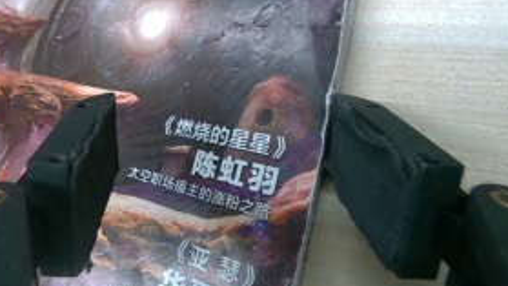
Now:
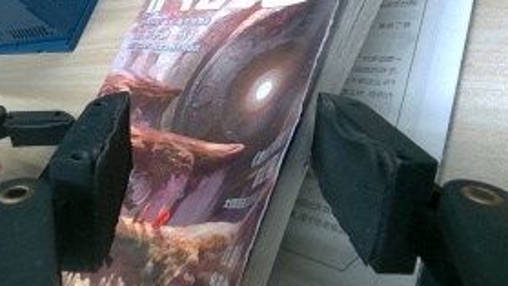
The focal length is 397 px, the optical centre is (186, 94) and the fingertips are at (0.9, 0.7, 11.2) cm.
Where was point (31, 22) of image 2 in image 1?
out of view
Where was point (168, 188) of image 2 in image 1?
[30, 142]
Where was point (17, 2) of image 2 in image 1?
out of view
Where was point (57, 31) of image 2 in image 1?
out of view
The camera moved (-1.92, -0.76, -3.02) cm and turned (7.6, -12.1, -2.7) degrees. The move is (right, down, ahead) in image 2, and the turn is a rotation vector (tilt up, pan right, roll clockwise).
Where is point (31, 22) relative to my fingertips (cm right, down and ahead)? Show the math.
In image 1: out of view, so can't triangulate
Depth by eye ≈ 30.9 cm
Right of the camera = (x - centre x) × depth / focal length = (31 - 186) × 30.9 / 397 = -12.1 cm
Down from the camera = (y - centre y) × depth / focal length = (22 - 94) × 30.9 / 397 = -5.6 cm
Offset = (right, down, depth) - fingertips = (-12.1, -5.6, 30.9) - (0.9, 0.7, 11.2) = (-13.0, -6.3, 19.7) cm
Between the fingers? no
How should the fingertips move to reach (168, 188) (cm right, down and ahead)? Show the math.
In image 1: (30, 142)
Lens distortion: small
Corrected for the turn = (30, 142) rotated by (-7.6, 12.1, 2.7) degrees = (115, 187)
Parallax in x = 115 - 168 = -53 px
Pixels from centre = 115 - 186 = -71 px
Depth = (focal length × move right - pixels from centre × move ahead) / parallax = (397 × (-1.92) - (-71) × (-3.02)) / (-53) = (-762.24 - 214.42) / (-53) = -976.66 / (-53) = 18.4 cm
Right of the camera = (x - centre x) × depth / focal length = (168 - 186) × 18.4 / 397 = -0.8 cm
Down from the camera = (y - centre y) × depth / focal length = (188 - 94) × 18.4 / 397 = 4.4 cm
Offset = (right, down, depth) - fingertips = (-0.8, 4.4, 18.4) - (0.9, 0.7, 11.2) = (-1.7, 3.7, 7.2) cm
Between the fingers? no
